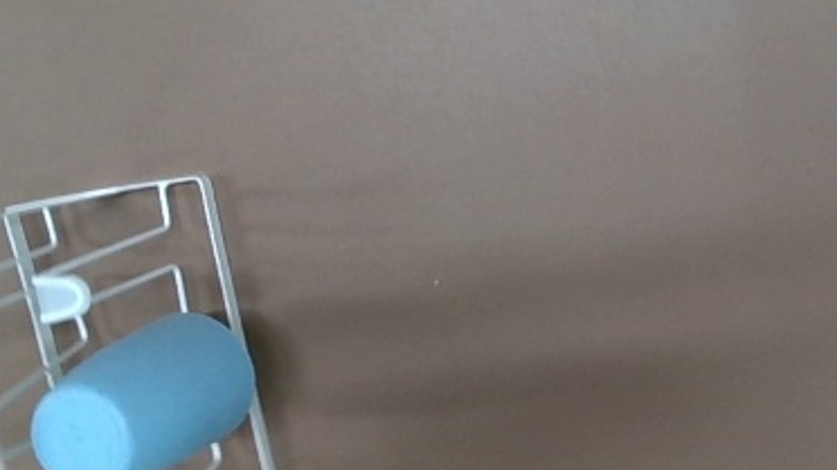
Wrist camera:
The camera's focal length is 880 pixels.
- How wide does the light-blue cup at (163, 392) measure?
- Something like 7 cm.
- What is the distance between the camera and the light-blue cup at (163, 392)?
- It's about 43 cm away.
